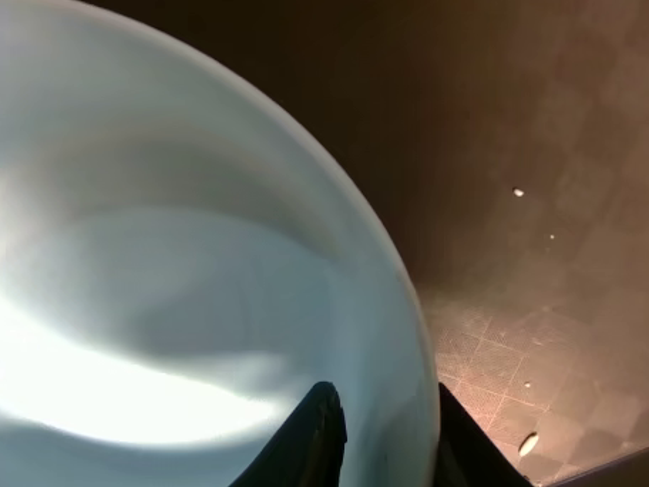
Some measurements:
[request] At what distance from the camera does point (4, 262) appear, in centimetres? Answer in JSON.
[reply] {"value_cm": 11.0}
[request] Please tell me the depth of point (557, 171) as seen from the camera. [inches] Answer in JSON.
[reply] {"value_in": 4.0}
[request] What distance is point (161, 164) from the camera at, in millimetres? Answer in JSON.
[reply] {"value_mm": 101}
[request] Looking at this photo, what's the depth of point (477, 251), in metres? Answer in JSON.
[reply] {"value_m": 0.107}
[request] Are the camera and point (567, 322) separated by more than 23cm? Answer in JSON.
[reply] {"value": false}
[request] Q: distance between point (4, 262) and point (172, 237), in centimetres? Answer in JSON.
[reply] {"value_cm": 3.9}
